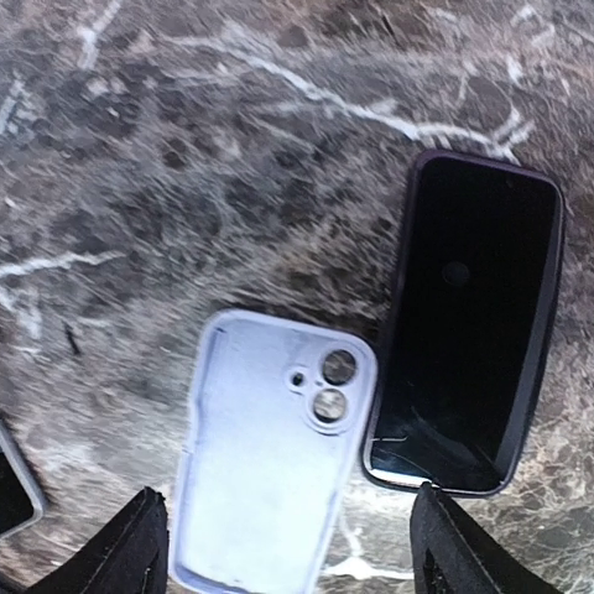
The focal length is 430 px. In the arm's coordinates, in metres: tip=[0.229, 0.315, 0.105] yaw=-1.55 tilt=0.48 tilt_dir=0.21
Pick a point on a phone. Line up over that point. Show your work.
Phone: pixel (464, 343)
Spot straight below the gripper: (311, 418)
Offset right in the image ≈ 0.066 m
Offset up in the image ≈ 0.034 m
Image right, in the arm's axes = (cos(yaw), sin(yaw)) = (cos(-1.55), sin(-1.55)) = (0.021, -1.000)
Image up, in the arm's axes = (-sin(yaw), cos(yaw)) = (1.000, 0.021)
Move = offset right * image right + offset up * image up = 0.066 * (0.021, -1.000) + 0.034 * (1.000, 0.021) = (0.035, -0.065) m
New position = tip + move = (0.229, 0.315) + (0.035, -0.065) = (0.264, 0.250) m
Length of the move = sqrt(0.035^2 + (-0.065)^2) = 0.074 m
Lined up before the move (within 0.02 m)? 0.074 >= 0.02, so no
